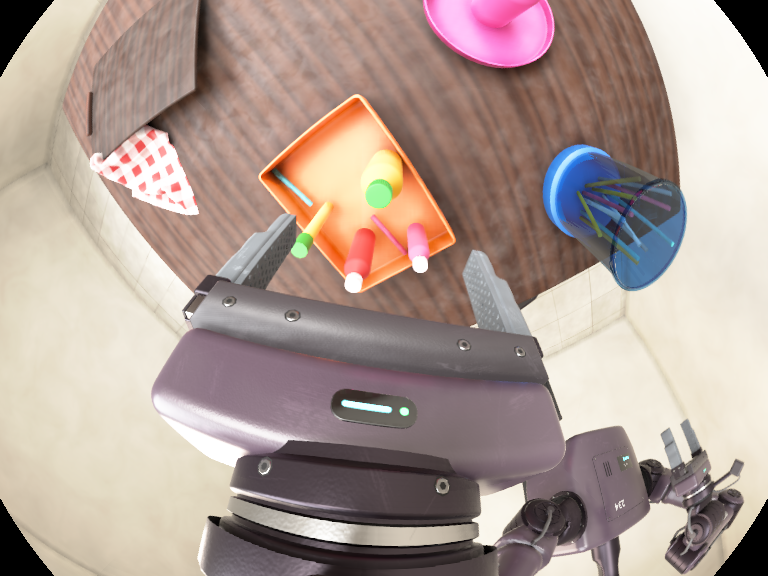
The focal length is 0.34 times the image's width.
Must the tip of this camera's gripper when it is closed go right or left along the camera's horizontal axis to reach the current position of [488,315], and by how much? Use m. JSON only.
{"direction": "right", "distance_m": 0.052}

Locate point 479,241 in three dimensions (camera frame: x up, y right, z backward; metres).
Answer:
(0.093, 0.191, -0.499)

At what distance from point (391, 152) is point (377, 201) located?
170 millimetres

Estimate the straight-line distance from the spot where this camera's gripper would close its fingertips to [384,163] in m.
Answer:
0.172

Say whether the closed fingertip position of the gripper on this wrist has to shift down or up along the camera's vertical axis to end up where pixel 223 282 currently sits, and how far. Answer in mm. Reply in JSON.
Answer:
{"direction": "down", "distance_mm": 25}

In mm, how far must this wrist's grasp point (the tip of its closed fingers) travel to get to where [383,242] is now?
352

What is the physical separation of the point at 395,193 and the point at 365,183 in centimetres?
3.7

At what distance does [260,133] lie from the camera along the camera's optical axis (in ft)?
1.265

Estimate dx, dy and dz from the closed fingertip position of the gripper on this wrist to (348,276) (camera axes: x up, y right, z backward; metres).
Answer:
(-0.011, -0.051, -0.218)

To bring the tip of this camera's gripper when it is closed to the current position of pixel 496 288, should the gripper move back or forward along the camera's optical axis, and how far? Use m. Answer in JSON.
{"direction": "back", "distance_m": 0.035}

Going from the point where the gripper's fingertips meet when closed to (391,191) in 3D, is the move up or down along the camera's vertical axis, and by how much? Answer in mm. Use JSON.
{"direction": "up", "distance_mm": 70}

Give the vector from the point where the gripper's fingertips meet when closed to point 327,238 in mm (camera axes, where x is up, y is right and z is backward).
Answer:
(71, -111, -345)

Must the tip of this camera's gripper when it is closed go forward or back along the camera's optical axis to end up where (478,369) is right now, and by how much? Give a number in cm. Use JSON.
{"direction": "back", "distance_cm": 9.4}

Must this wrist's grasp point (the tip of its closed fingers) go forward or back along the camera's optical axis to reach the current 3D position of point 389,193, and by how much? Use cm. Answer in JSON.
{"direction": "forward", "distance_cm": 9.2}

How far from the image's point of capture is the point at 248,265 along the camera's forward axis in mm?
105

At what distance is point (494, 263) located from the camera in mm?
527

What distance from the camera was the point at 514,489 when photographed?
1252 mm

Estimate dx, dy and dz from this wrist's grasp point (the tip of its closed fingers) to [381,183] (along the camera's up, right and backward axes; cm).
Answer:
(7.7, -0.2, -8.9)

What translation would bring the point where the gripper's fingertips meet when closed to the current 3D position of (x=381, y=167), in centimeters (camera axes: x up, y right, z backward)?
(11.1, -0.2, -12.0)
